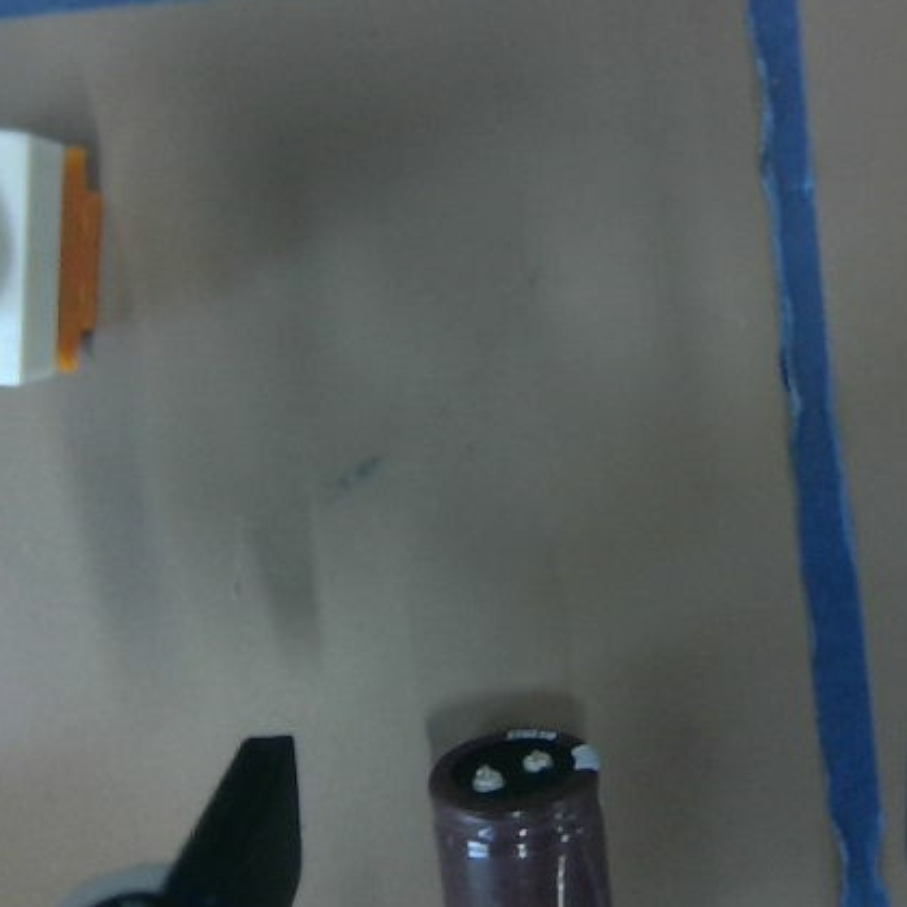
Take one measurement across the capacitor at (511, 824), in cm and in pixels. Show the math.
Physical size ≈ 2.9 cm
Endpoints: (435, 831), (603, 816)
Size in the image = √((603 − 435)² + (831 − 816)²) = 169 px
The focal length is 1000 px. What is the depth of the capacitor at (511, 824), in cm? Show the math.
Distance = focal length × physical size ÷ size in the image = 1000 × 2.9 ÷ 169 = 17.2 cm
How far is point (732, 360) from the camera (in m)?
0.19
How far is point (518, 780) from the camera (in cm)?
17.3
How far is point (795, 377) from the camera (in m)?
0.19
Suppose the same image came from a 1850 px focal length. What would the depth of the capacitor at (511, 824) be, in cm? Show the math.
Distance = focal length × physical size ÷ size in the image = 1850 × 2.9 ÷ 169 = 31.7 cm
